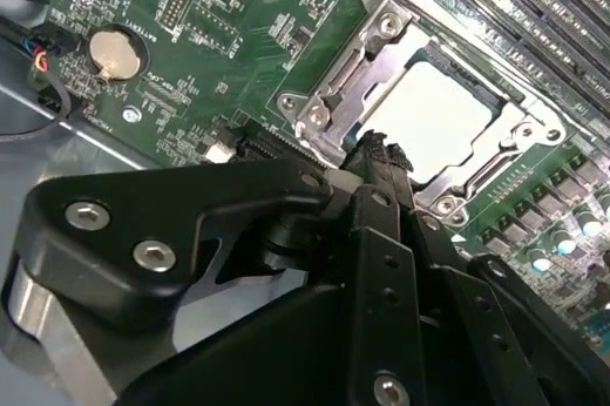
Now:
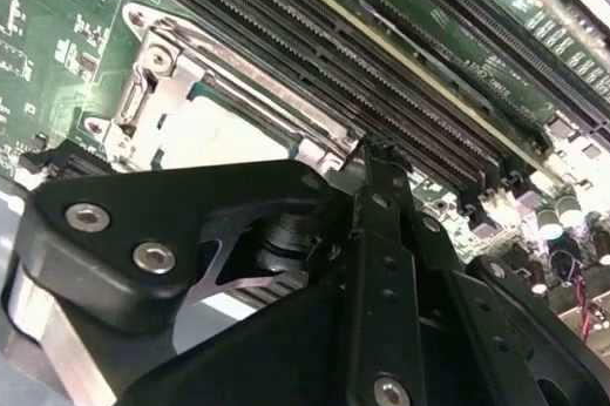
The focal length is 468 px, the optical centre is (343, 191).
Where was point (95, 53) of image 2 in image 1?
[312, 26]
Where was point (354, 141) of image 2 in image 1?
[551, 103]
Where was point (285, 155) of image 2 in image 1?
[487, 119]
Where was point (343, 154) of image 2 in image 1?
[539, 116]
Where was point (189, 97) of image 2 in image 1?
[407, 65]
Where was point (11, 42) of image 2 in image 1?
[227, 19]
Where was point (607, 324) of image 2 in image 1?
out of view
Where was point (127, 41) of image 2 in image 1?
[350, 13]
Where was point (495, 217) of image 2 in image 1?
out of view
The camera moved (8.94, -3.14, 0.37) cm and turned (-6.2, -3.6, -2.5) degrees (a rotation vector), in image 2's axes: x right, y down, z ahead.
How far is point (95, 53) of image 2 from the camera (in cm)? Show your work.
In image 1: (312, 26)
Lens distortion: small
Without the rotation = (312, 26) rotated by (6.2, 3.6, 2.5) degrees = (349, -34)
Disparity in x = 349 - 95 = 254 px
Pixels from centre = 349 - 343 = 6 px
Depth = (focal length * move right - pixels from centre * move ahead) / disparity = (468 * 8.94 - 6 * 0.37) / 254 = (4183.92 - 2.22) / 254 = 4181.7 / 254 = 16.5 cm
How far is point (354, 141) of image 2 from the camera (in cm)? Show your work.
In image 1: (551, 103)
Lens distortion: small
Without the rotation = (551, 103) rotated by (6.2, 3.6, 2.5) degrees = (598, 56)
Disparity in x = 598 - 354 = 244 px
Pixels from centre = 598 - 343 = 255 px
Depth = (focal length * move right - pixels from centre * move ahead) / disparity = (468 * 8.94 - 255 * 0.37) / 244 = (4183.92 - 94.35) / 244 = 4089.57 / 244 = 16.8 cm
